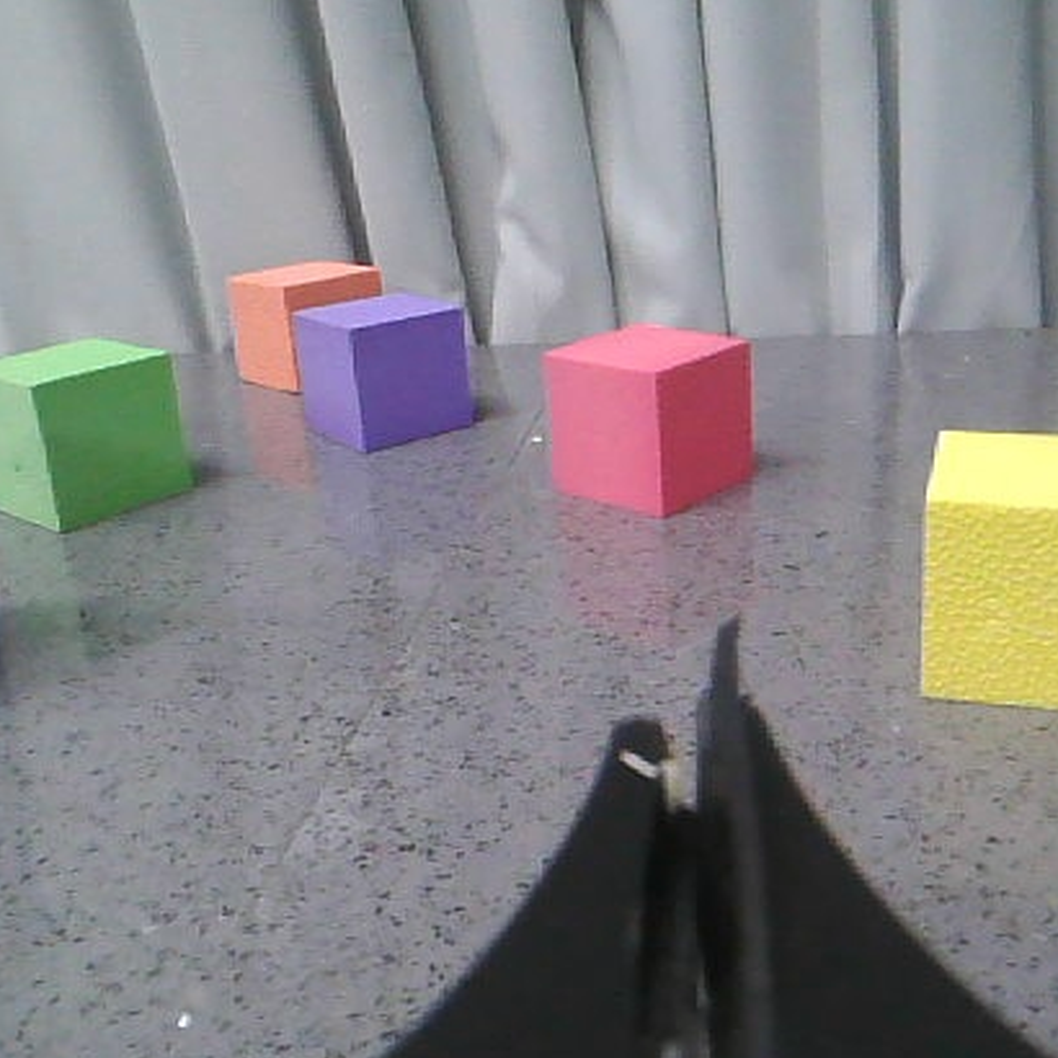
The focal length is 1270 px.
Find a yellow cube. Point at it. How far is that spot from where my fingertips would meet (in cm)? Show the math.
Where the fingertips would meet: pixel (700, 811), depth ≈ 11.7 cm
Yellow cube: pixel (1043, 571), depth ≈ 33.4 cm
Ahead = object depth - fingertip depth = 33.4 - 11.7 = 21.7 cm
Right of the fingertips ≈ 9.5 cm
Down from the fingertips ≈ -0.3 cm
Total distance = √(ahead² + right² + down²) = √(21.7² + 9.5² + (-0.3)²) = 23.7 cm
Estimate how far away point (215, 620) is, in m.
0.43
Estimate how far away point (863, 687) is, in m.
0.36
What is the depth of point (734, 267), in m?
0.77
